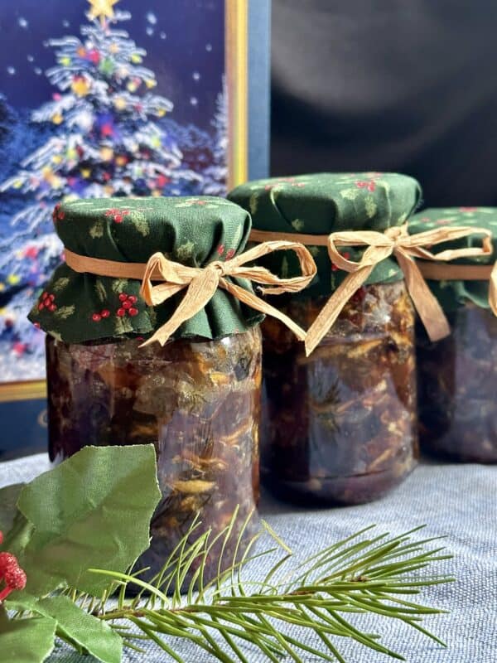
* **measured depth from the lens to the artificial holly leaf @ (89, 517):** 0.406 metres
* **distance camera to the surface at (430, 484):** 0.571 metres
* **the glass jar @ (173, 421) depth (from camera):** 0.460 metres
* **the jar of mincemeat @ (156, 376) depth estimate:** 0.456 metres
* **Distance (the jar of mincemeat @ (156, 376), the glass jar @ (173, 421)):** 0.017 metres
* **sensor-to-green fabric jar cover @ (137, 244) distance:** 0.447 metres
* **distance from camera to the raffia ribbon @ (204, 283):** 0.452 metres
